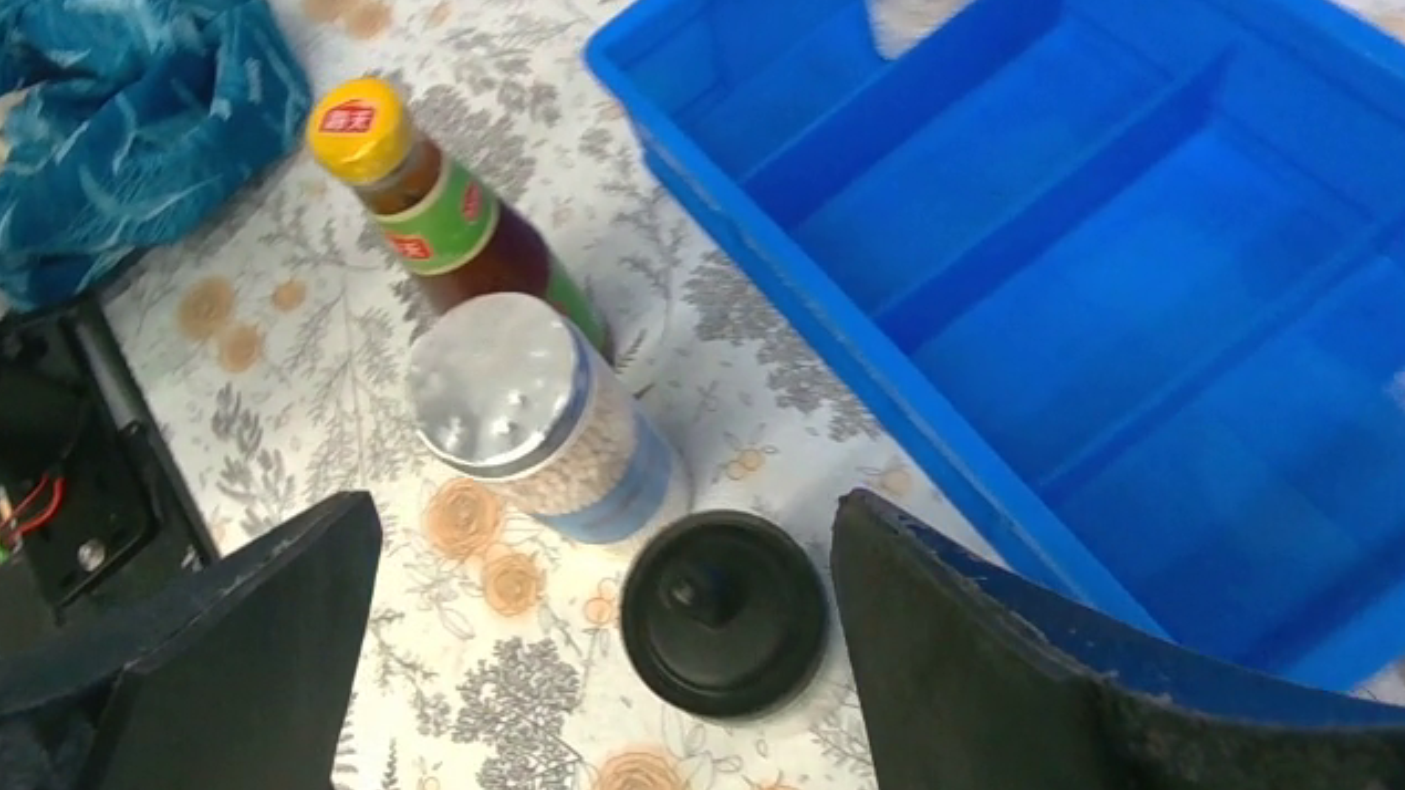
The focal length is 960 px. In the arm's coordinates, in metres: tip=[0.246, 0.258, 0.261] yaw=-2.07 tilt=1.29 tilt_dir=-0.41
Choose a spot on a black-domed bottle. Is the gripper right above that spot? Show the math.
Black-domed bottle: at (726, 609)
Where the gripper would land: (761, 629)
Offset right in the image ≈ -0.010 m
Offset up in the image ≈ 0.006 m
Image right, in the arm's axes = (cos(yaw), sin(yaw)) = (cos(-2.07), sin(-2.07)) = (-0.479, -0.878)
Image up, in the arm's axes = (-sin(yaw), cos(yaw)) = (0.878, -0.479)
Move = offset right · image right + offset up · image up = -0.010 · (-0.479, -0.878) + 0.006 · (0.878, -0.479) = (0.010, 0.006) m
Goal = tip + move = (0.246, 0.258) + (0.010, 0.006) = (0.256, 0.264) m
Length of the move = √(0.010² + 0.006²) = 0.012 m
Lined up (within 0.02 m)? 0.012 < 0.02, so yes
